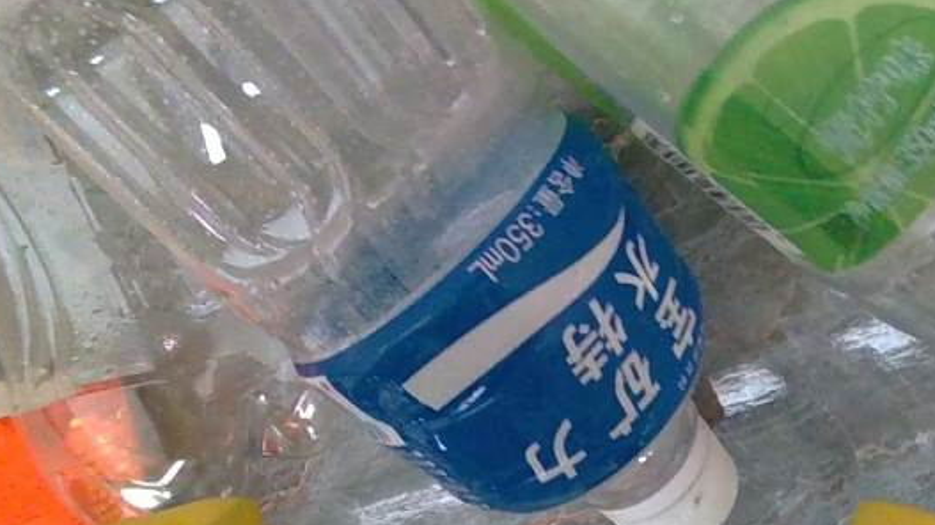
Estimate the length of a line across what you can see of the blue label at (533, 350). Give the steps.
Physical size ~ 5.7 cm
Edge pixels: (414, 460), (662, 234)
Size in pixels = sqrt((662 - 414)**2 + (460 - 234)**2) = 336 px
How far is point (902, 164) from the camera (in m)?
0.095
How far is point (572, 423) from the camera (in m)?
0.109
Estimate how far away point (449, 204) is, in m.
0.110
